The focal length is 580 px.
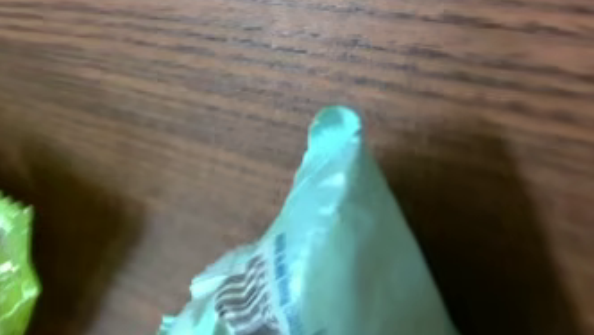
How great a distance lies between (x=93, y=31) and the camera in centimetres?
13.5

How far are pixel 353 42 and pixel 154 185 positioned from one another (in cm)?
5.9

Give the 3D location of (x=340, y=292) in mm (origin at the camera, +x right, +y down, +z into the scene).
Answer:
(5, 16, 76)

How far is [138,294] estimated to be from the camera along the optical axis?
143 millimetres

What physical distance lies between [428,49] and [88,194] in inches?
3.73

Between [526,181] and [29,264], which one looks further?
[29,264]

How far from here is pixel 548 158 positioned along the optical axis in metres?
0.089

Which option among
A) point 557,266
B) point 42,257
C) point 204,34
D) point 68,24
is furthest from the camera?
point 42,257

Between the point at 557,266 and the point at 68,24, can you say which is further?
the point at 68,24

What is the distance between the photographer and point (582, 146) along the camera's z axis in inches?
3.40

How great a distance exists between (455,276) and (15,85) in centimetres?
12.7

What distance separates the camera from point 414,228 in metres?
0.101

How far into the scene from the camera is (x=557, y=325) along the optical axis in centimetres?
9.2

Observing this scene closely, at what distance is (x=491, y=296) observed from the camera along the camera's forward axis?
0.317ft

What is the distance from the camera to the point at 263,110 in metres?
0.113

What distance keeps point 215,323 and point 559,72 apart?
60 mm

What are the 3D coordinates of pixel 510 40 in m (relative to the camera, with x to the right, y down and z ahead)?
(0.030, -0.018, 0.089)

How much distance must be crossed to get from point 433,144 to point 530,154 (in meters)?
0.014

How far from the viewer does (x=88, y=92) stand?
14.0 cm

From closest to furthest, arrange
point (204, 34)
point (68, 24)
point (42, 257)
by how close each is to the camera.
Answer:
point (204, 34)
point (68, 24)
point (42, 257)

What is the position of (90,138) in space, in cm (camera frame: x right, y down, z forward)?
(-5.3, -0.7, 14.2)

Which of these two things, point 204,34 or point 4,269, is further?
point 4,269

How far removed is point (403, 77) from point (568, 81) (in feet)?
0.076
